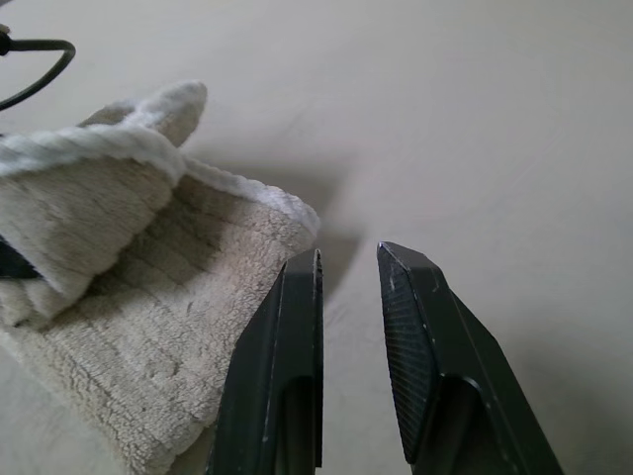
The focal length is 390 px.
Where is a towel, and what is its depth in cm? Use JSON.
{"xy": [190, 264], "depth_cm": 15.4}
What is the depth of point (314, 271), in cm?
7.8
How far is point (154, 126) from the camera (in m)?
0.140
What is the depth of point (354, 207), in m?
0.189
